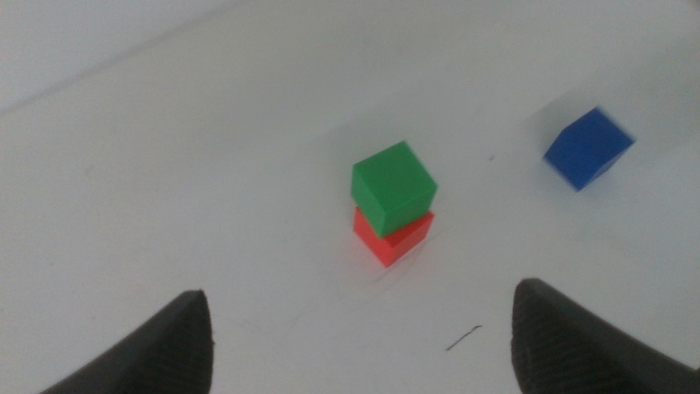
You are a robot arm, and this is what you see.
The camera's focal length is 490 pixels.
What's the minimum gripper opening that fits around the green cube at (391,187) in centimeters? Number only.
6.2
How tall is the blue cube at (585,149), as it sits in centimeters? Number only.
6.8
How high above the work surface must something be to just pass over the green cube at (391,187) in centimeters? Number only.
11.5
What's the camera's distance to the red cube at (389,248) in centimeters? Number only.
41.9
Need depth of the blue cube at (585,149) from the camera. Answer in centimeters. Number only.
45.3
